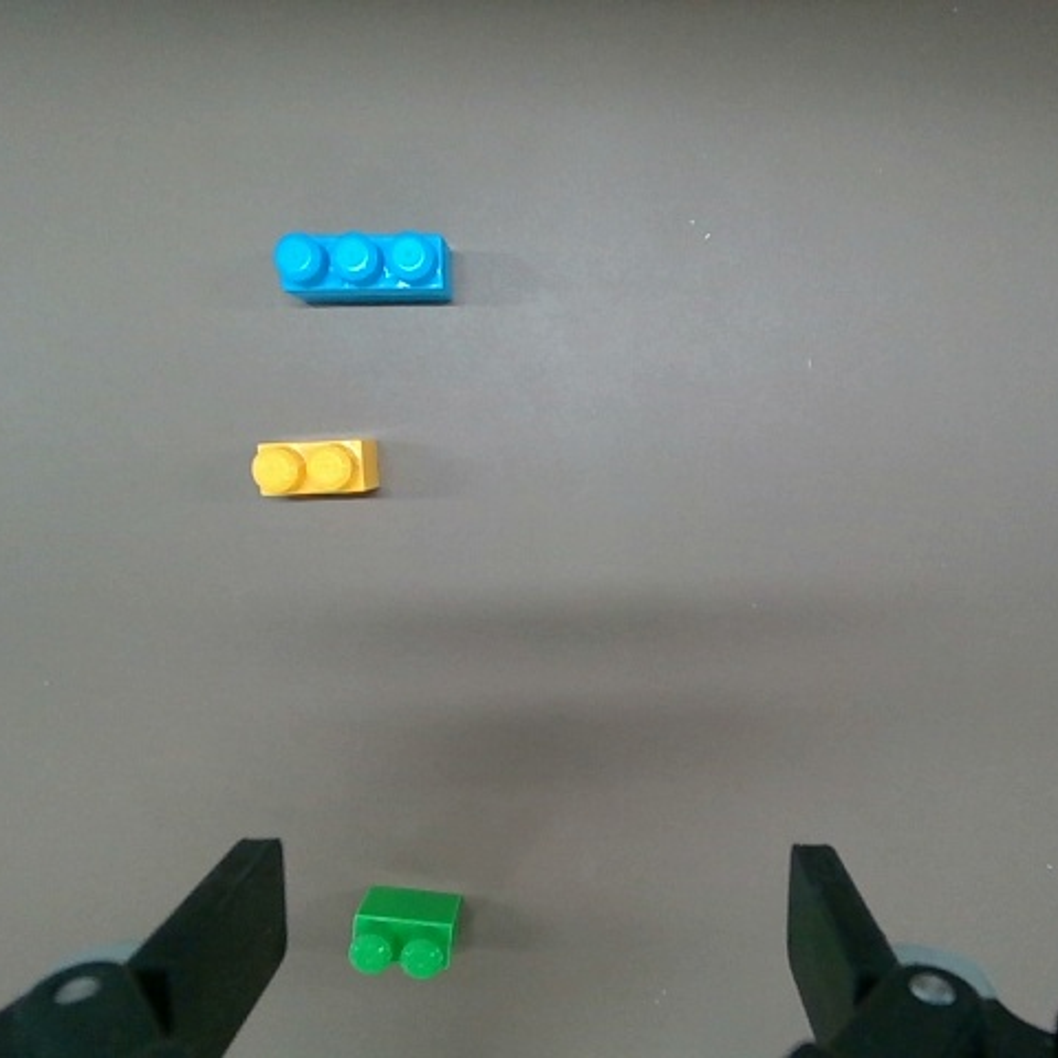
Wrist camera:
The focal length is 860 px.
The green brick seen at (408,933) to the blue three-stud brick seen at (362,265), how far?
[1] 62 cm [2] 41 cm
2
Not the length, the width: how wide is the green brick seen at (408,933)?
[1] 9 cm [2] 4 cm [3] 6 cm
3
Camera distance of the blue three-stud brick seen at (362,265)?
[1] 99 cm [2] 48 cm
2
I want to know how far the green brick seen at (408,933) is from the camera.
[1] 27 cm [2] 53 cm
2
